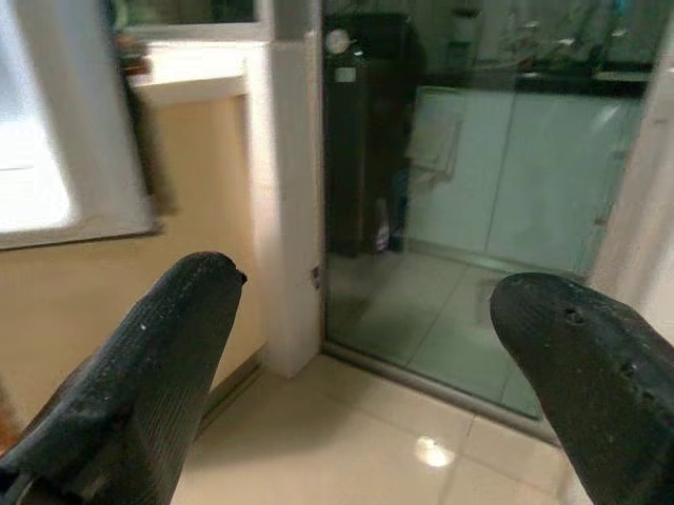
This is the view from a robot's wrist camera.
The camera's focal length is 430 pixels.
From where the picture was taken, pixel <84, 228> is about 40.1 cm away.
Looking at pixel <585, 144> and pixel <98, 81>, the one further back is pixel <585, 144>.
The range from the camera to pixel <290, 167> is 96.5 cm.
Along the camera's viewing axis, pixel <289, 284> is 105.5 cm out.
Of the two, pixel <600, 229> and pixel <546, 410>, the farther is pixel <600, 229>.
